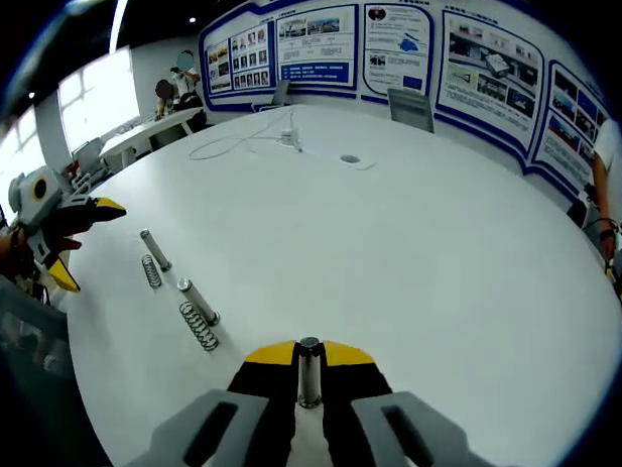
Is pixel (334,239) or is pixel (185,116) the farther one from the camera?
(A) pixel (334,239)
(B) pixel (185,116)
(B)
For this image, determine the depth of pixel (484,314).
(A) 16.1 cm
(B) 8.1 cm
(A)
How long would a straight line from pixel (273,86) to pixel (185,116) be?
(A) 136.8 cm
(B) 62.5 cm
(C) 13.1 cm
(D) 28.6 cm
(A)
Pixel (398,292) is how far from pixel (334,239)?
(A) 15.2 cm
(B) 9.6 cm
(B)
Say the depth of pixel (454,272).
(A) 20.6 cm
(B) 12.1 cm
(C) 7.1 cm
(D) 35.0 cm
(A)
